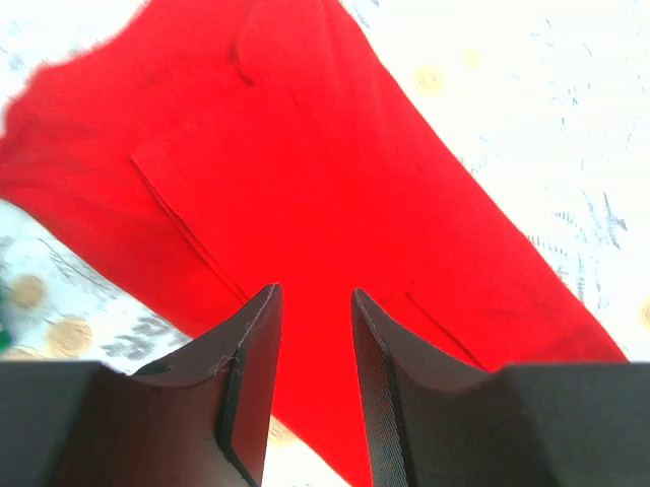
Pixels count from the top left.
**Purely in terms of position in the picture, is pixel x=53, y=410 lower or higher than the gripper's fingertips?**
lower

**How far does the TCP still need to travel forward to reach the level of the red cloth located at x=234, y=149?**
around 14.9 cm

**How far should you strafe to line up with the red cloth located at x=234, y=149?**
left 5.8 cm

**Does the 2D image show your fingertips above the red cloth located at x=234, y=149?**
no

